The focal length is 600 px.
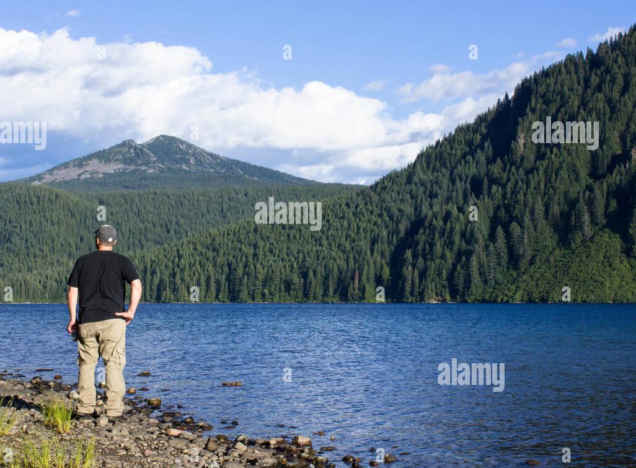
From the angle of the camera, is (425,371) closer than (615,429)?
No

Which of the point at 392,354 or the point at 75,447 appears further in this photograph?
the point at 392,354

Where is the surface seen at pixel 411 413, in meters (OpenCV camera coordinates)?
(4.10, 7.93, 26.65)

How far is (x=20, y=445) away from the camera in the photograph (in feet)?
43.9

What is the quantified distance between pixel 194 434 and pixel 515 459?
10533 millimetres

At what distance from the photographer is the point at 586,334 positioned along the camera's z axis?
221ft

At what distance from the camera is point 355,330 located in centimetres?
7884

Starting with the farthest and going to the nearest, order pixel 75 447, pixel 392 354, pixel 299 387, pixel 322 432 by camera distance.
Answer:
1. pixel 392 354
2. pixel 299 387
3. pixel 322 432
4. pixel 75 447

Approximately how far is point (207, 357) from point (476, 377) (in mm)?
21061

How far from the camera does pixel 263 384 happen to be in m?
33.9

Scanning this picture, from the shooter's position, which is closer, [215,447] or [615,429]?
[215,447]

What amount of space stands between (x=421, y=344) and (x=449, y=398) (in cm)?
2935

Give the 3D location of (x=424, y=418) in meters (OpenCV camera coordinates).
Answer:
(4.53, 7.85, 25.70)

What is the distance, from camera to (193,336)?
228 feet

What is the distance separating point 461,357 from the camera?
1848 inches

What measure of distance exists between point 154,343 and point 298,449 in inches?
1710

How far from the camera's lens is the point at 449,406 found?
28.3m

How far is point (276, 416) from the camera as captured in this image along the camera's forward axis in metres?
25.3

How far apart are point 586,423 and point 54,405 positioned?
66.1ft

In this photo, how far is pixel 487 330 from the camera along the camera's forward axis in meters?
76.2

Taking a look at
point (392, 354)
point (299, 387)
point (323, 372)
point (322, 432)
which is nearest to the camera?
point (322, 432)

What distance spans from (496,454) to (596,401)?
37.6 feet

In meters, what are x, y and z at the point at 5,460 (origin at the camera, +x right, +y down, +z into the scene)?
(-6.35, 4.62, 11.89)
